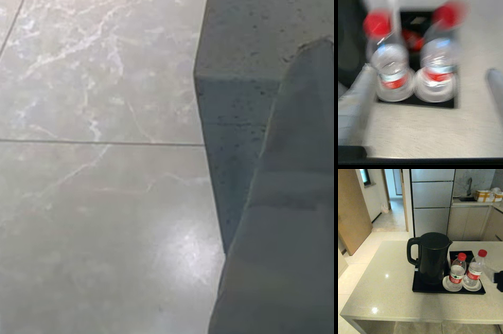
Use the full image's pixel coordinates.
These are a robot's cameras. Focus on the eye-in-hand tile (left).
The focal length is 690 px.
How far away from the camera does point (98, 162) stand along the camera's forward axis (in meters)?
1.42

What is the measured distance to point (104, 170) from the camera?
1405 mm

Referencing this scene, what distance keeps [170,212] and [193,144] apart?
0.530 feet

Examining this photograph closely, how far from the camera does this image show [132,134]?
1.45 metres

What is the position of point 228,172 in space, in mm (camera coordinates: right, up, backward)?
(39, -4, -440)

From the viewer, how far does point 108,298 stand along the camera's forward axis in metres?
1.24

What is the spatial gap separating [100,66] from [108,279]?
0.53 meters

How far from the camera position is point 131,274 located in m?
1.26

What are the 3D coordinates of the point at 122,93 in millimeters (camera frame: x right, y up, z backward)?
(-94, 159, -1521)

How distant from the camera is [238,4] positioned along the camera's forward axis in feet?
1.33

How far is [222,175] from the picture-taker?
1.461 ft

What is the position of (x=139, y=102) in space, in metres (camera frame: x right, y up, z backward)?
(-0.057, 0.138, -1.497)

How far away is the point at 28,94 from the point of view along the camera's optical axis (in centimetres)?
155.5

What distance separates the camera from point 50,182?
1.40 meters
